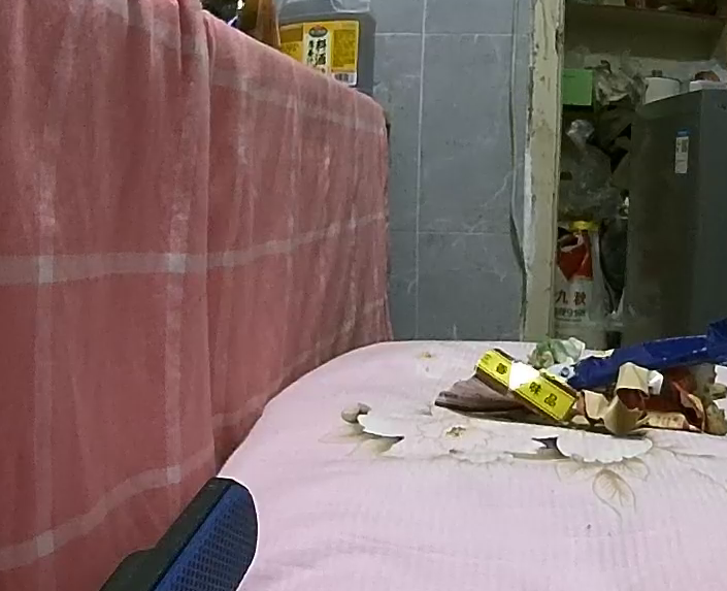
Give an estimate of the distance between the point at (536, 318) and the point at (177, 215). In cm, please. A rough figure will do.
A string stretched from the point at (536, 318) to the point at (177, 215) would measure 72 centimeters.
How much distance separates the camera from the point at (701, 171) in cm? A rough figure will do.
From where the picture was taken, the point at (701, 171) is about 115 centimeters away.
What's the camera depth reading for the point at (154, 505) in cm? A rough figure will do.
The point at (154, 505) sits 29 centimeters from the camera.
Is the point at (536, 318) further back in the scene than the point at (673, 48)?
No.
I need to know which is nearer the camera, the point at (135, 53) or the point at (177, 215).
Of the point at (135, 53) and the point at (177, 215), the one in front from the camera's view is the point at (135, 53).
